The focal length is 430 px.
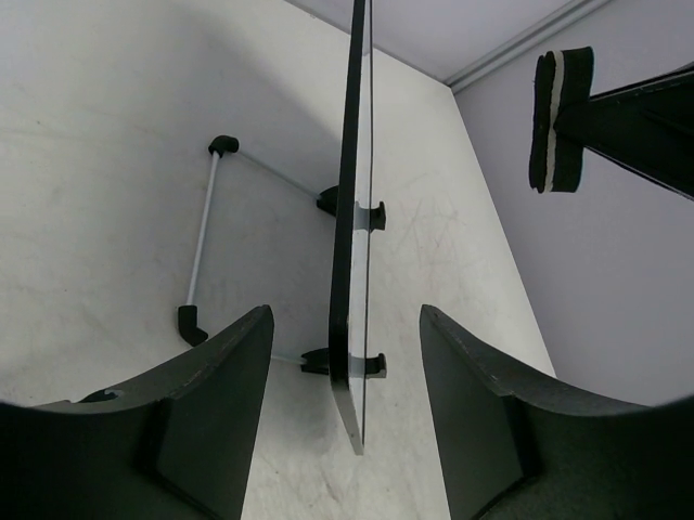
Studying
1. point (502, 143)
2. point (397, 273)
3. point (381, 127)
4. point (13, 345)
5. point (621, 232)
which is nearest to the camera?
point (13, 345)

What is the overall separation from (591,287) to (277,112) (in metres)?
0.65

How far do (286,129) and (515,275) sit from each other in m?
0.52

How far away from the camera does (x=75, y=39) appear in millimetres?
261

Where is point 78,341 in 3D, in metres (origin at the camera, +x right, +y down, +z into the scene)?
(-0.135, 0.037, 0.208)

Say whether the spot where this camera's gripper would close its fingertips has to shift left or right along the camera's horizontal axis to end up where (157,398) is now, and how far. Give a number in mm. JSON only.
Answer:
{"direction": "left", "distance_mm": 31}

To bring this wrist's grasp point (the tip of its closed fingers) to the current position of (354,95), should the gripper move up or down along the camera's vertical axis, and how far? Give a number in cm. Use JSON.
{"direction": "up", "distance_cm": 8.5}

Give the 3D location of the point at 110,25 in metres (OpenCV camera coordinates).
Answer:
(-0.162, -0.162, 0.283)

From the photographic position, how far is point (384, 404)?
1.202ft

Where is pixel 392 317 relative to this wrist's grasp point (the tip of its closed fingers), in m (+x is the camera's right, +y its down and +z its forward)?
(0.042, 0.033, 0.267)

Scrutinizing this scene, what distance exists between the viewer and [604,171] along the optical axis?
723 millimetres

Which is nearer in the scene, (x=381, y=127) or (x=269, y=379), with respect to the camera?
(x=269, y=379)

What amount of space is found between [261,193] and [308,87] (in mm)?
166

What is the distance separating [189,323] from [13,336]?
0.08 metres

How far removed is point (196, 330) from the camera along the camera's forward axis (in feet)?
0.82

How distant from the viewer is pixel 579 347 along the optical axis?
0.78m

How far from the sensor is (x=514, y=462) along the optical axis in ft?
0.21

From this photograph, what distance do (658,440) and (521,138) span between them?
84.6cm

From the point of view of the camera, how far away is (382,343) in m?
0.39

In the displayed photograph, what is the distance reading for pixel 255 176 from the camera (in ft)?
1.12

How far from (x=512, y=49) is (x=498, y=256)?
1.260 ft

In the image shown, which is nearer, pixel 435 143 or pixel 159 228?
pixel 159 228

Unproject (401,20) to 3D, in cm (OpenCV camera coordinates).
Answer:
(7.3, -35.3, 60.4)

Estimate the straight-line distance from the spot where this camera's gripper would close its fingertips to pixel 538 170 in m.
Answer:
0.15

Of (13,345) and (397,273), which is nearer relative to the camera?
(13,345)

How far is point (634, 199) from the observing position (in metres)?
0.70

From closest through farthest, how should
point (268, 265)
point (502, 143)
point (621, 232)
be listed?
point (268, 265) → point (621, 232) → point (502, 143)
